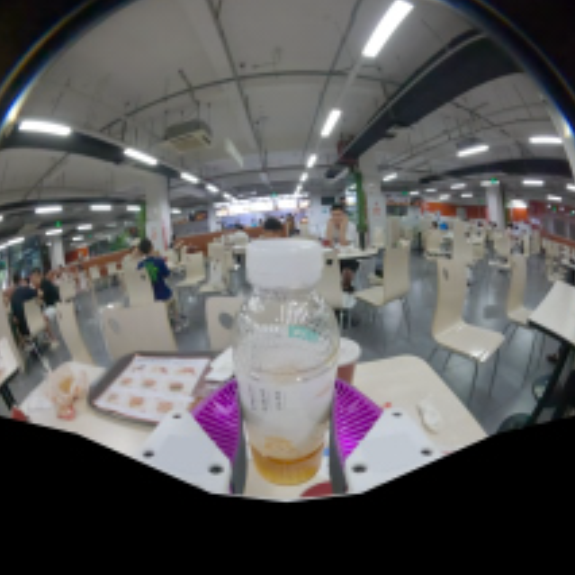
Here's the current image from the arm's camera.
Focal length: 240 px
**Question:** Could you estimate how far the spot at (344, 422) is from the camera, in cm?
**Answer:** I'd say 9.2 centimetres.

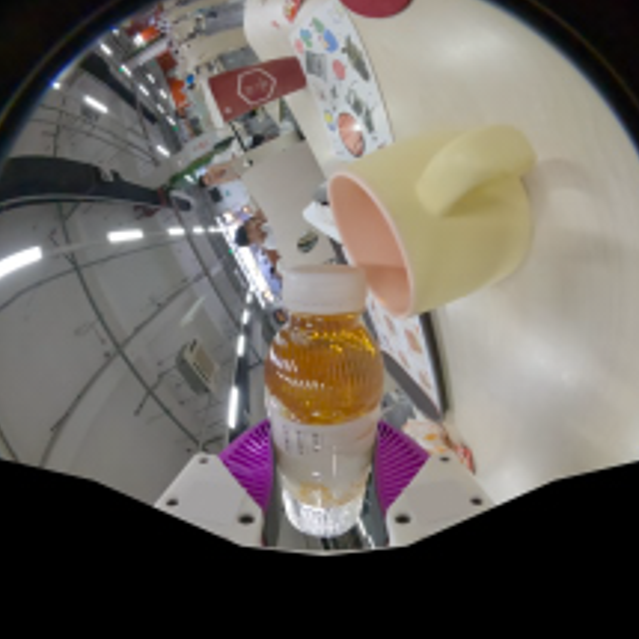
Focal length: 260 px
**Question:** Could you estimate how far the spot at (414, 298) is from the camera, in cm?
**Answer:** I'd say 10.1 centimetres.

